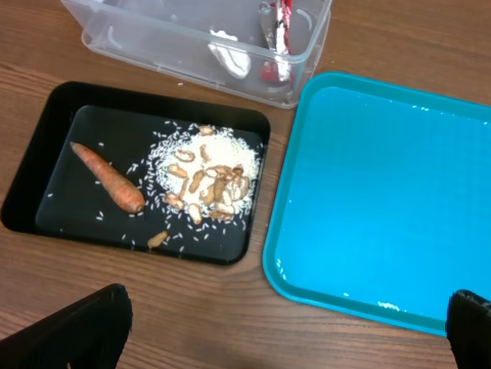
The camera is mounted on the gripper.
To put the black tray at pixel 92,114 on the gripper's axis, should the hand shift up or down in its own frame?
To aim directly at the black tray at pixel 92,114, the end effector must shift, in its own frame, down.
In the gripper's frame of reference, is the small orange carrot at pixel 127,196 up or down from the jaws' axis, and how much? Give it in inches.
For the arm to point straight at the small orange carrot at pixel 127,196, its up/down shift in the gripper's own frame is 4.1 inches down.
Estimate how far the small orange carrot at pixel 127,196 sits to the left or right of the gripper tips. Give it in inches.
Laterally, the small orange carrot at pixel 127,196 lies away from the gripper tips by 7.4 inches left.
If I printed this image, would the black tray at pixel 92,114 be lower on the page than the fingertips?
No.
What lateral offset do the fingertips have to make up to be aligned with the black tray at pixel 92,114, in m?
Centering the tool tip on the black tray at pixel 92,114 calls for a sideways translation of 0.259 meters left.
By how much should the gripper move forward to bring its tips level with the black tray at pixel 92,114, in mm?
The axial distance from the jaws to the black tray at pixel 92,114 is 355 millimeters.
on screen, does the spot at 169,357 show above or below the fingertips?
The spot at 169,357 appears below the fingertips in the frame.
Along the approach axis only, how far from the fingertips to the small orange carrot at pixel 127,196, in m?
Projected onto the approach axis, the distance from the fingertips to the small orange carrot at pixel 127,196 comes to 0.263 meters.
